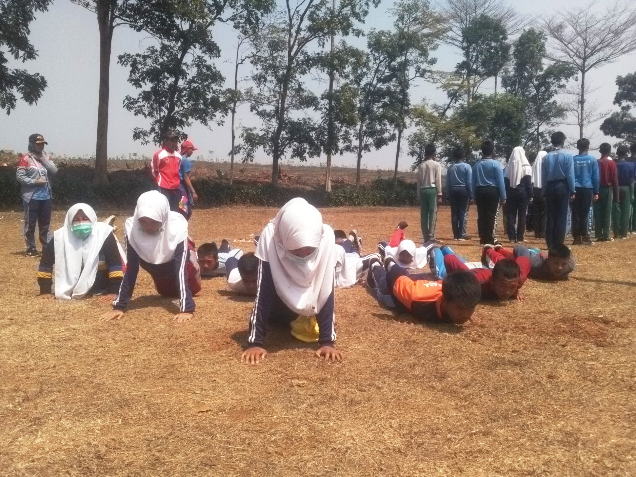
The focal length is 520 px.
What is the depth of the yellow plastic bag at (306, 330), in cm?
412.1
